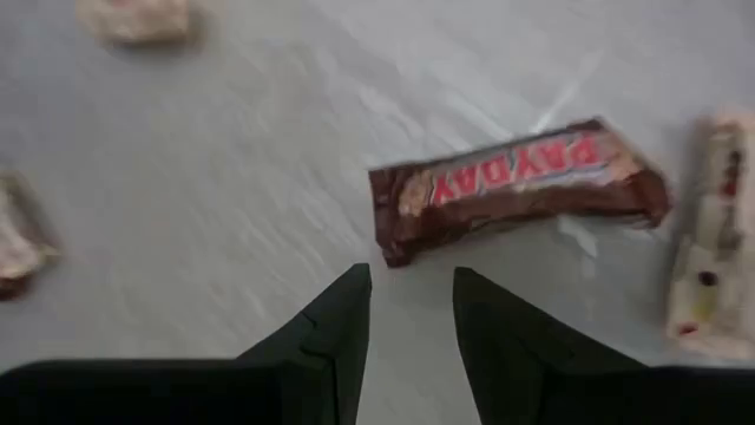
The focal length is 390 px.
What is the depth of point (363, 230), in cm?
17.1
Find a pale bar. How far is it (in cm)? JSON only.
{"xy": [708, 249], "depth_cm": 11.8}
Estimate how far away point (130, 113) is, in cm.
21.7
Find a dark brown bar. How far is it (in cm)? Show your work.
Pixel: (519, 189)
Endpoints: (374, 213), (650, 168)
Size in pixels = sqrt((650 - 374)**2 + (213 - 168)**2) = 280 px
Real size ~ 9.6 cm
Distance from the camera = focal length * real size / size in pixels = 390 * 9.6 / 280 = 13.4 cm
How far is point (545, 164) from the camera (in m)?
0.124
